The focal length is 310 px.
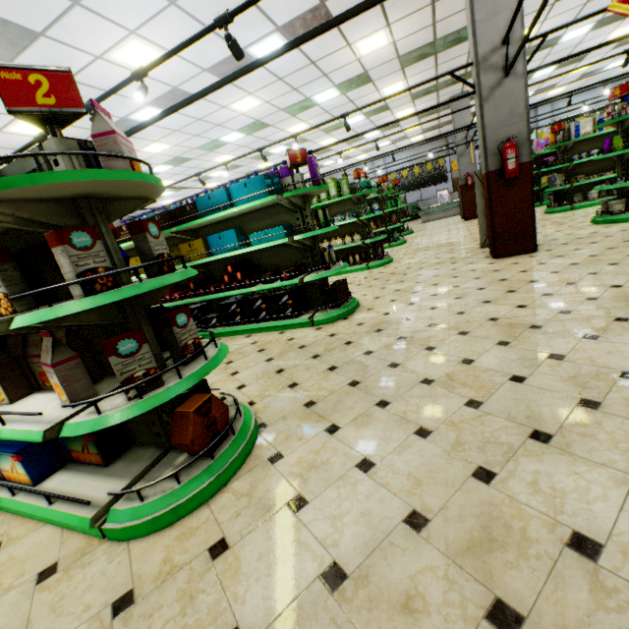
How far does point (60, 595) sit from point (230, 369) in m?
2.46

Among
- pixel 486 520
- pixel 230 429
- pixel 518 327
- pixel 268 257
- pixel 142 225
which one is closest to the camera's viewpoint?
pixel 486 520

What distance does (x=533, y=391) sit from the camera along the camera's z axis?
212 cm

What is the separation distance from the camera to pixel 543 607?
1.07m

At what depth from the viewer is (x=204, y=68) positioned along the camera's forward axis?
650cm

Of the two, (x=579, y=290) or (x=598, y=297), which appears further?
(x=579, y=290)

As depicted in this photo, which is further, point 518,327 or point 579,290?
point 579,290

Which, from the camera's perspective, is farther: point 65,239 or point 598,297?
point 598,297

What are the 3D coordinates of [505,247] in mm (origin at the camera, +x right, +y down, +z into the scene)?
(3526, -1242, 5801)

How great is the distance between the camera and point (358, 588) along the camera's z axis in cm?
126

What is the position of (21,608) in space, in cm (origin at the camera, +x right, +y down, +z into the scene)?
(-143, 144, 154)

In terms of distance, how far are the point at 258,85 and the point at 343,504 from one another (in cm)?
918

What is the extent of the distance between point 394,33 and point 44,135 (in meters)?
7.25

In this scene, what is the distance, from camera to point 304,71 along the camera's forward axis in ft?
25.2

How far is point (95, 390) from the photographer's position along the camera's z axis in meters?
1.93

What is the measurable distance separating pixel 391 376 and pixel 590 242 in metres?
5.19

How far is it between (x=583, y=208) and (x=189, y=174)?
14837mm

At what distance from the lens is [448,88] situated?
1177 centimetres

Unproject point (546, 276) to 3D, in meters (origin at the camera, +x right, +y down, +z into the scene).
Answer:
(3.16, -0.52, 4.28)

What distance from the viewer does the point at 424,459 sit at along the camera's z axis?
5.92 feet

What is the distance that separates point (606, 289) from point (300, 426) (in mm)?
3603

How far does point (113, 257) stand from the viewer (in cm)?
190

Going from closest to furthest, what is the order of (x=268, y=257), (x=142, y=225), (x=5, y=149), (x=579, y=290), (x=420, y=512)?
(x=420, y=512), (x=142, y=225), (x=579, y=290), (x=268, y=257), (x=5, y=149)
